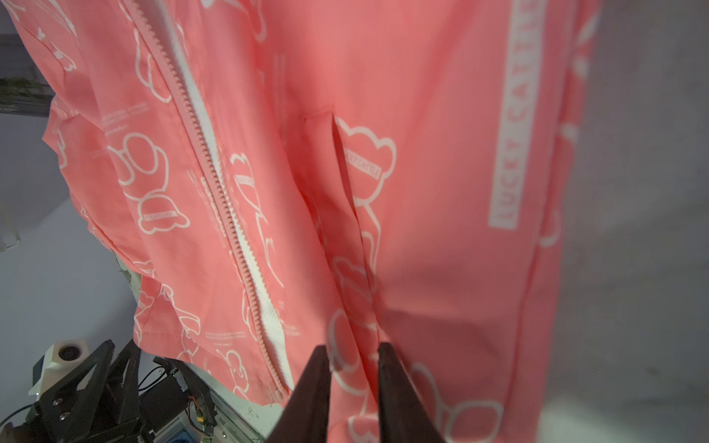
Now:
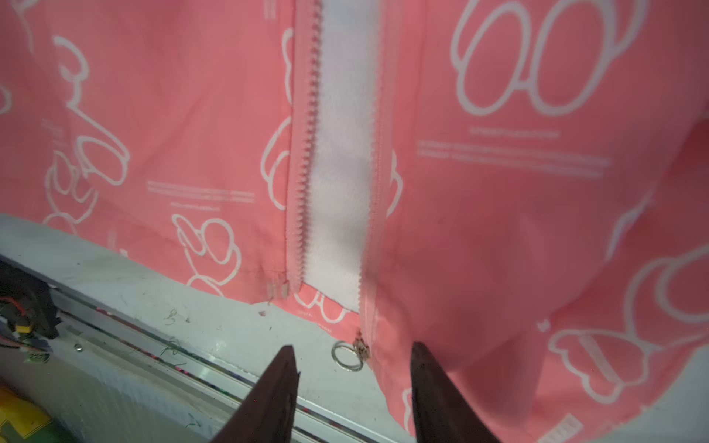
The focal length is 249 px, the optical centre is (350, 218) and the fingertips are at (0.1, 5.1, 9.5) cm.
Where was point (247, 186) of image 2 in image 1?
[240, 328]
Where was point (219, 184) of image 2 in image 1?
[229, 329]
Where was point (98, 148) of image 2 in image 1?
[186, 319]
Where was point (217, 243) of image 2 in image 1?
[235, 364]
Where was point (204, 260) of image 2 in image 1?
[237, 375]
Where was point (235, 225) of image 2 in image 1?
[240, 352]
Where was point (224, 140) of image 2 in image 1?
[225, 306]
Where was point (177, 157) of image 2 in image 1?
[214, 317]
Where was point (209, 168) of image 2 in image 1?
[224, 321]
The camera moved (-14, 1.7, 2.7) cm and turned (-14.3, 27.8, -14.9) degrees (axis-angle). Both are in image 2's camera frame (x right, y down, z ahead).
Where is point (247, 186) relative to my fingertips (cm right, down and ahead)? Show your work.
Same point in image 1: (240, 328)
Lens distortion: small
With the camera's turn undone = (240, 328) rotated by (14.3, -27.8, 14.9) degrees = (25, 231)
Disparity in x = 25 - 247 = -222 px
Pixels from centre = 25 - 350 = -325 px
Depth = (focal length * move right - pixels from centre * move ahead) / disparity = (249 * (-14) - (-325) * 2.7) / (-222) = (-3486 - (-877.5)) / (-222) = -2608.5 / (-222) = 11.8 cm
Right of the camera = (x - centre x) * depth / focal length = (247 - 350) * 11.8 / 249 = -4.9 cm
Down from the camera = (y - centre y) * depth / focal length = (186 - 218) * 11.8 / 249 = -1.5 cm
Offset = (right, down, depth) - fingertips = (-4.9, -1.5, 11.8) - (0.1, 5.1, 9.5) = (-5.0, -6.6, 2.3) cm
Between the fingers? no
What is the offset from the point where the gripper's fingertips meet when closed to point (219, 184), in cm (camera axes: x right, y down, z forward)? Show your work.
Same point in image 1: (229, 329)
Lens distortion: small
With the camera's turn undone = (229, 329) rotated by (14.3, -27.8, 14.9) degrees = (1, 229)
Disparity in x = 1 - 219 = -218 px
Pixels from centre = 1 - 350 = -349 px
Depth = (focal length * move right - pixels from centre * move ahead) / disparity = (249 * (-14) - (-349) * 2.7) / (-218) = (-3486 - (-942.3)) / (-218) = -2543.7 / (-218) = 11.7 cm
Right of the camera = (x - centre x) * depth / focal length = (219 - 350) * 11.7 / 249 = -6.2 cm
Down from the camera = (y - centre y) * depth / focal length = (184 - 218) * 11.7 / 249 = -1.6 cm
Offset = (right, down, depth) - fingertips = (-6.2, -1.6, 11.7) - (0.1, 5.1, 9.5) = (-6.3, -6.7, 2.2) cm
Between the fingers? no
